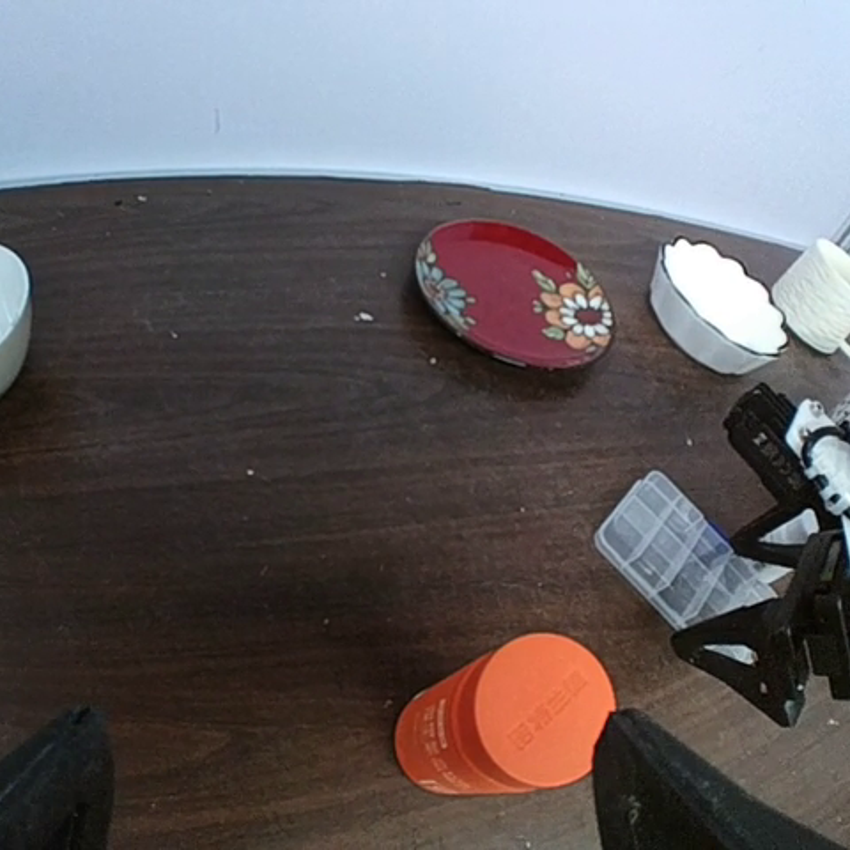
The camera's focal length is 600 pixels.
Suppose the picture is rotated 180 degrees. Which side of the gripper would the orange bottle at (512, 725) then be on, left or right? left
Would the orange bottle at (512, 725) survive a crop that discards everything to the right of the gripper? no
